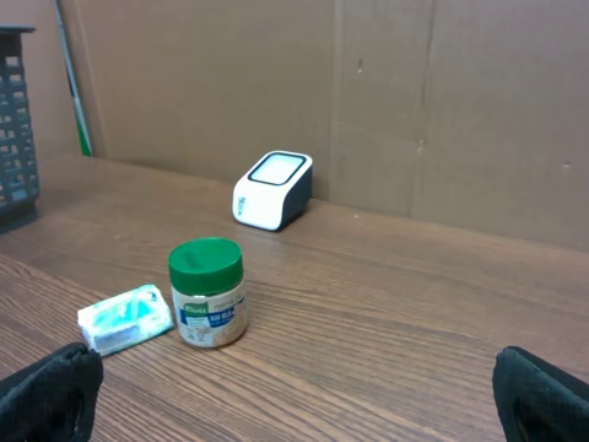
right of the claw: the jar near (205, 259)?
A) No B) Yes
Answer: A)
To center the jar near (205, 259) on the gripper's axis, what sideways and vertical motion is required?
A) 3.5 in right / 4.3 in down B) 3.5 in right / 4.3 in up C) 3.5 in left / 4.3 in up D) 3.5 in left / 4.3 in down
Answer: D)
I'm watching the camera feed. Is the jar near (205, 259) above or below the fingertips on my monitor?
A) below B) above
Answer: B)
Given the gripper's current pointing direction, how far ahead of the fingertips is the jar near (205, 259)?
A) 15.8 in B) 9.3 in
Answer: B)
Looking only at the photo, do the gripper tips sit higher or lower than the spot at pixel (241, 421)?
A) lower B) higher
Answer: B)
